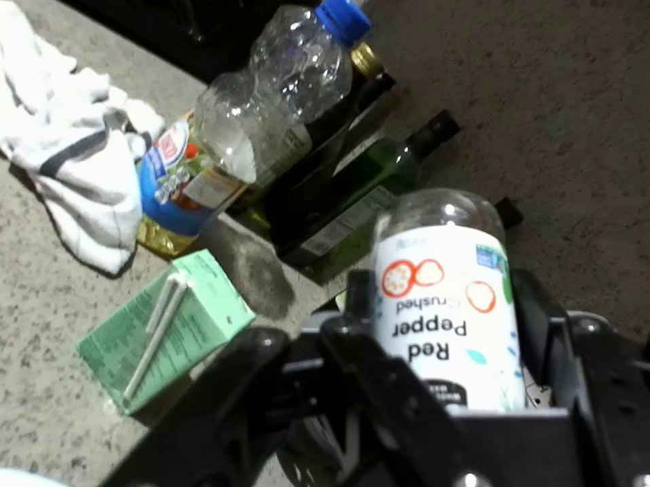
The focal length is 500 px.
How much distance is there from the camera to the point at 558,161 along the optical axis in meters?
0.56

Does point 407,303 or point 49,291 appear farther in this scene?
point 49,291

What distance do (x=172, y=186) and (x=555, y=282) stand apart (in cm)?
40.6

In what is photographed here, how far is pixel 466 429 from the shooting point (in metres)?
0.09

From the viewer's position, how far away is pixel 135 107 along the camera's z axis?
585 mm

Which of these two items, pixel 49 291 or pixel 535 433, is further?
pixel 49 291

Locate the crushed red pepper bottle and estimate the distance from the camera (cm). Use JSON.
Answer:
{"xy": [450, 318], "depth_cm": 13.5}

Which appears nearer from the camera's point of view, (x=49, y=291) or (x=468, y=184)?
(x=49, y=291)

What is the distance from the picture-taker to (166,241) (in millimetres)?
477

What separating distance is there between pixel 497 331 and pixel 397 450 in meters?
0.07

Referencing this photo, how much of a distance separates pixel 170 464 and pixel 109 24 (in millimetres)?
745

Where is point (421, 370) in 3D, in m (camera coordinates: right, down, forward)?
(0.025, 0.033, 0.129)

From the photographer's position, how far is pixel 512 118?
0.60 metres

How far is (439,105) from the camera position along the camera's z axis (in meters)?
0.66

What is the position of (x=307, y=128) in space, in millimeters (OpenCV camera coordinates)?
(-19, -125, 540)

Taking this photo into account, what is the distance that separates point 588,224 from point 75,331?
0.50 metres

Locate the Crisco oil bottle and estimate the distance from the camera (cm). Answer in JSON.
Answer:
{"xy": [240, 135], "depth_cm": 42.5}

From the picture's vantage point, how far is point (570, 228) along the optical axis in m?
0.54

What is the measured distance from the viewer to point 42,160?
1.310 feet
